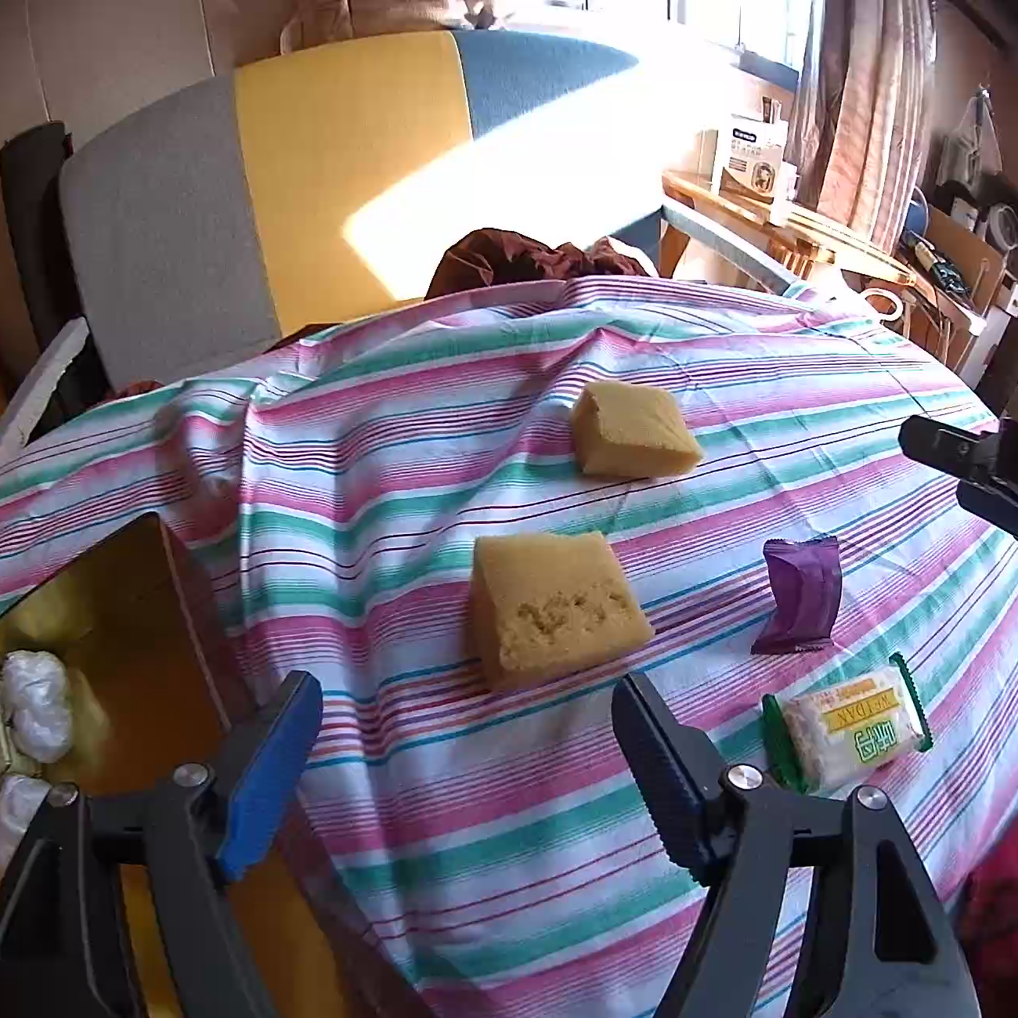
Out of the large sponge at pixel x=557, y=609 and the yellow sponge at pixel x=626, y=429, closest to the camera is the large sponge.
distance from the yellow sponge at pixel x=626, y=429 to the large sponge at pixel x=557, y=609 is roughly 4.9 in
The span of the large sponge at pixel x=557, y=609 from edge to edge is 2.8 in.
